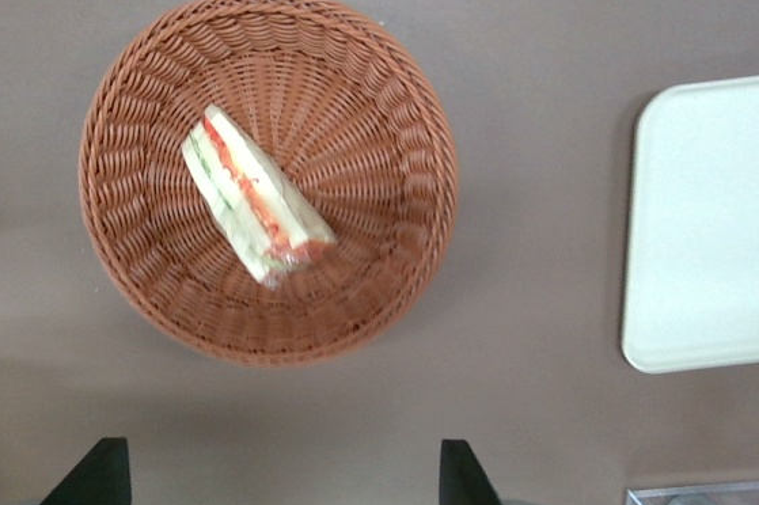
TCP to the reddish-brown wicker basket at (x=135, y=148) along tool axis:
11.3 in.
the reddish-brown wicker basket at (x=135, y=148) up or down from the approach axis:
Up.
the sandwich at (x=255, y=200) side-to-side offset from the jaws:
1.4 in to the left.
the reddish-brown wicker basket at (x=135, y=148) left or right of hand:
Left.
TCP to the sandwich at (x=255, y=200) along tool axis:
8.5 in.
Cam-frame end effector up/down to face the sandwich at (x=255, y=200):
Up.
